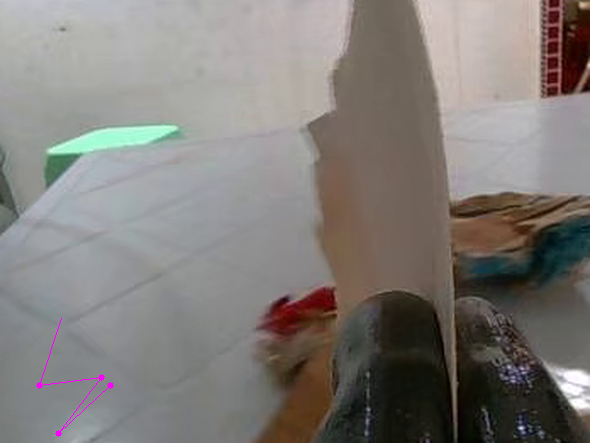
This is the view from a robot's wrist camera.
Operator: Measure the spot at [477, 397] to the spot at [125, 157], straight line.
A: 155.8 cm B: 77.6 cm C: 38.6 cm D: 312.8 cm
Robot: B
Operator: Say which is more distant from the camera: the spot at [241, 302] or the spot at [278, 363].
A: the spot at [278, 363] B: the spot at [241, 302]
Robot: B
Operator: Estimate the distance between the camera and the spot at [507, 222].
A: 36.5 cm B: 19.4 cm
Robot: A
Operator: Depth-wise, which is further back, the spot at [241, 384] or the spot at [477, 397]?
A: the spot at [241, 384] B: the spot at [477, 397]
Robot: A
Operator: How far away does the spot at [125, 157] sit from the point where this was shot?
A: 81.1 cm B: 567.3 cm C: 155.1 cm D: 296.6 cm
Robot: A
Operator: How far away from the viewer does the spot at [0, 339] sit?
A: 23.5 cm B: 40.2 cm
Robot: B
